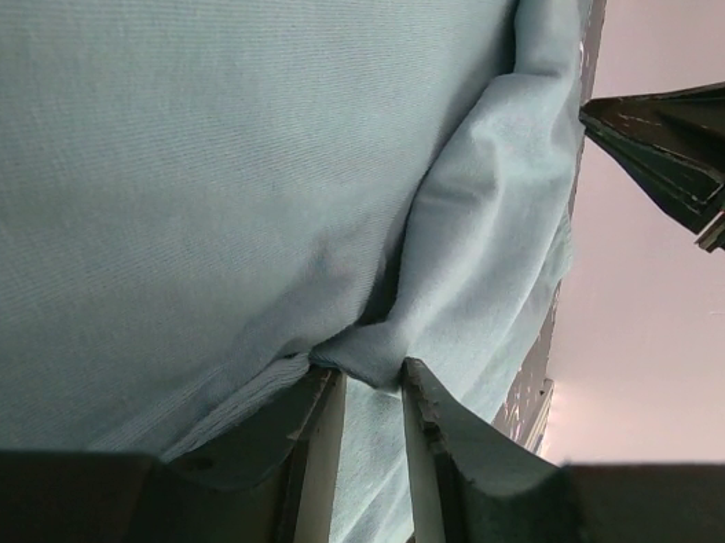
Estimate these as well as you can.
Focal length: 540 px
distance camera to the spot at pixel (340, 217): 14.0cm
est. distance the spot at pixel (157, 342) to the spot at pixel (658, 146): 25.4cm
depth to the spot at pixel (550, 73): 21.8cm
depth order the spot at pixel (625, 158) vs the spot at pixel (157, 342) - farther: the spot at pixel (625, 158)
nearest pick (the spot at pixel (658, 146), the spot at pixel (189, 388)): the spot at pixel (189, 388)
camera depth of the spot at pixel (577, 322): 58.8cm
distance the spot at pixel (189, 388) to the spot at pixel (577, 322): 55.4cm
